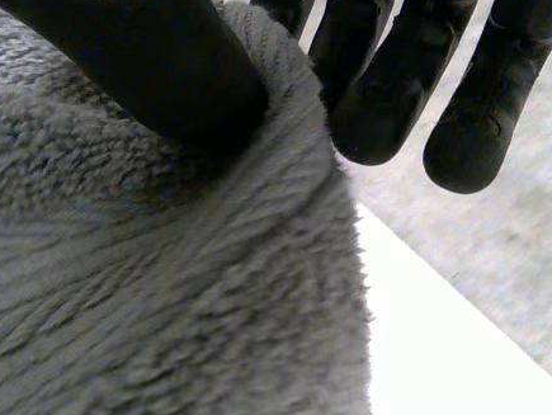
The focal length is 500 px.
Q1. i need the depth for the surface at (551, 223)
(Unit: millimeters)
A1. 581 mm

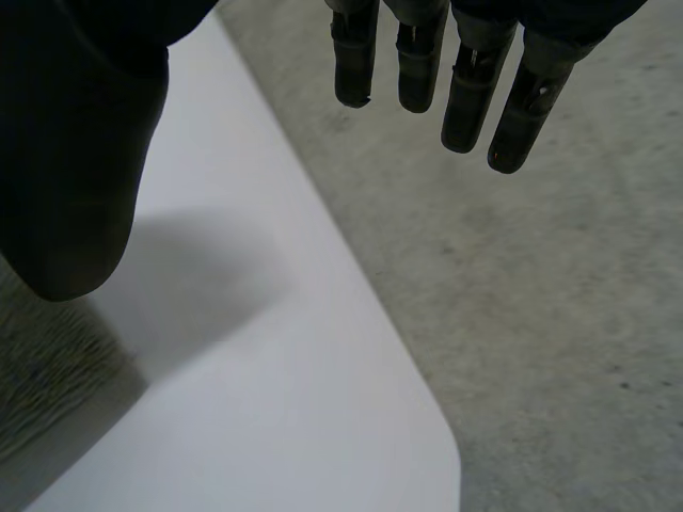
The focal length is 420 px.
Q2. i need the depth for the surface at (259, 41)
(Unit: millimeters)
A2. 522 mm

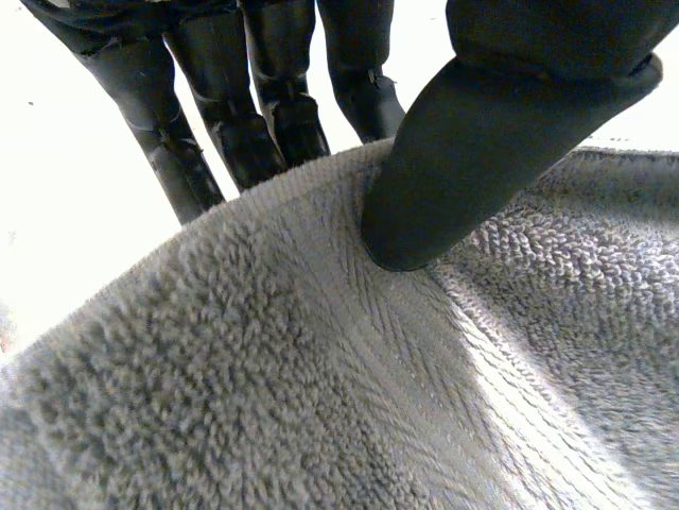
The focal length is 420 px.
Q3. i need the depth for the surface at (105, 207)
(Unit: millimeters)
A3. 588 mm

